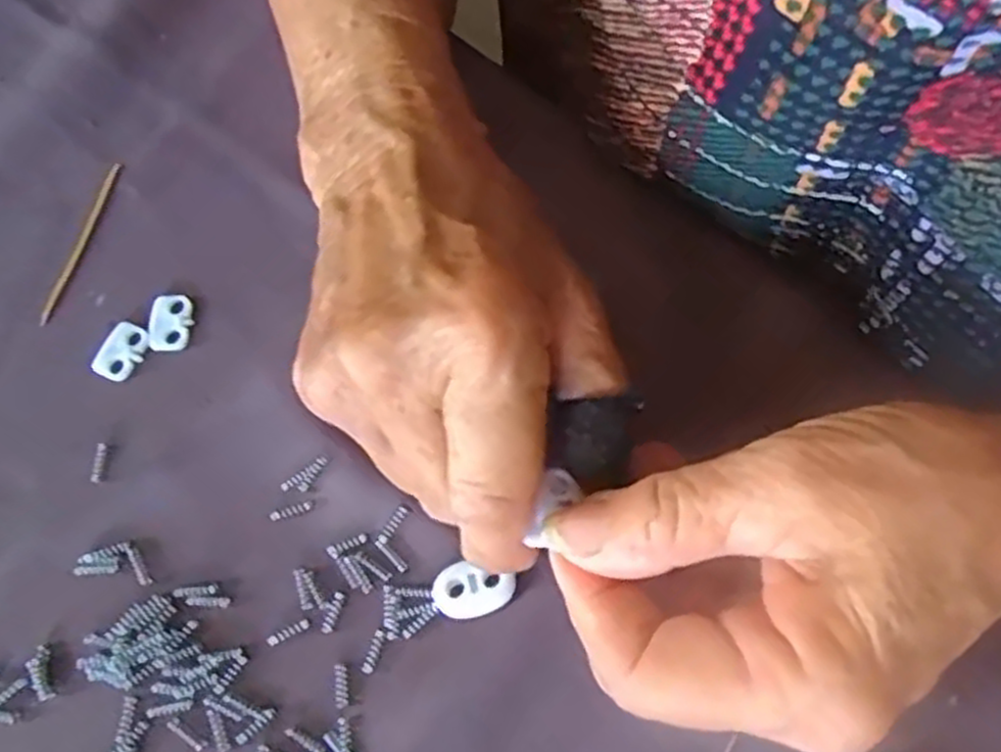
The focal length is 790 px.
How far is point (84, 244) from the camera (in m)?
0.26
